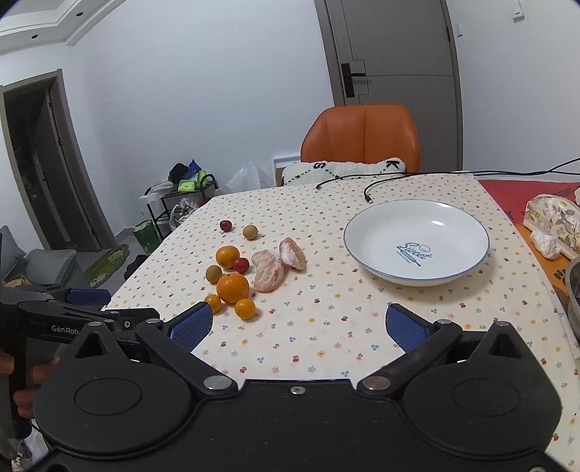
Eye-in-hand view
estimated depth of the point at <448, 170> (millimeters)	1681
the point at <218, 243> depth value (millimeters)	498
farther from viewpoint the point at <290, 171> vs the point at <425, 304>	point at <290, 171>
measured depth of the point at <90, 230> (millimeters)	2302
